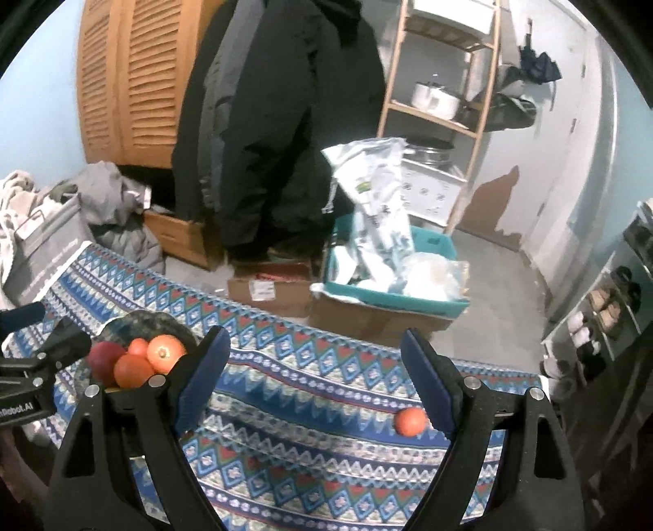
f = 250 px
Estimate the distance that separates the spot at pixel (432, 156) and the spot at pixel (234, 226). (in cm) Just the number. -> 64.3
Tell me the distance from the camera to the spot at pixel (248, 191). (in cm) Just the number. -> 54.7
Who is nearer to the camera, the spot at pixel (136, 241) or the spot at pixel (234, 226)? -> spot at pixel (234, 226)
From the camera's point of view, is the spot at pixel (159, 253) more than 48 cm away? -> yes
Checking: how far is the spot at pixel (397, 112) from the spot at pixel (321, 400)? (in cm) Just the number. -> 94.4
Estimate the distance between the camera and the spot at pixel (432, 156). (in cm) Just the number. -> 70.1
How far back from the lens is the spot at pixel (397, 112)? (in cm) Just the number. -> 78.9
